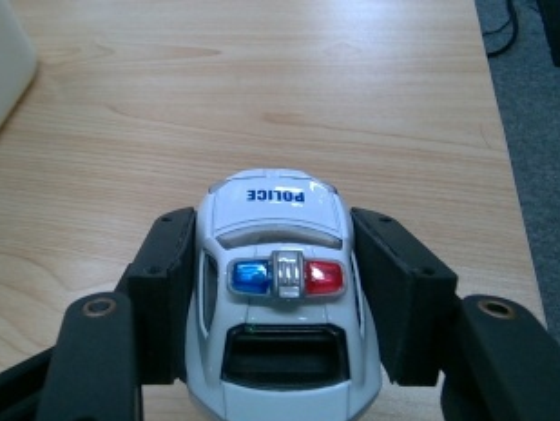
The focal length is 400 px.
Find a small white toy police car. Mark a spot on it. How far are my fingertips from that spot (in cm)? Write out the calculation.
Where the fingertips would meet: at (269, 240), depth ~ 11.2 cm
Small white toy police car: at (283, 362), depth ~ 7.4 cm
Ahead = object depth - fingertip depth = 7.4 - 11.2 = -3.8 cm
Right of the fingertips ~ 0.0 cm
Down from the fingertips ~ 2.1 cm
Total distance = sqrt(ahead**2 + right**2 + down**2) = sqrt((-3.8)**2 + 0.0**2 + 2.1**2) = 4.3 cm
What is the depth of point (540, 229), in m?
0.823
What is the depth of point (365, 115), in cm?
20.4
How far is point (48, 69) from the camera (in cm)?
25.5
